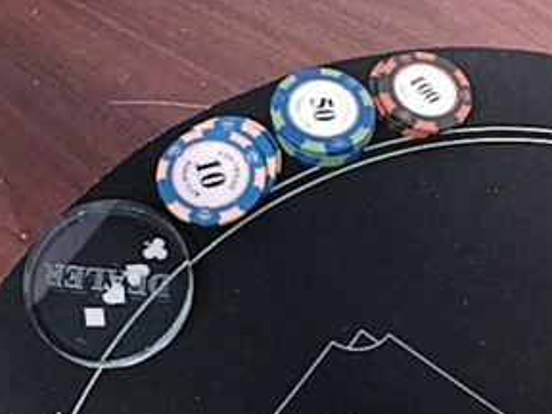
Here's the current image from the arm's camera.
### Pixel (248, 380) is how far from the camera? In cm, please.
21.2 cm

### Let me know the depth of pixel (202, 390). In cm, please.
21.0 cm

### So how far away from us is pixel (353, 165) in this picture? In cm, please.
25.2 cm

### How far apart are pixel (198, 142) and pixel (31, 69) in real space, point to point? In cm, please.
9.4 cm

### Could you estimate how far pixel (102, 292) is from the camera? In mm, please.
219 mm

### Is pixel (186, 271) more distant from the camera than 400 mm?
nope

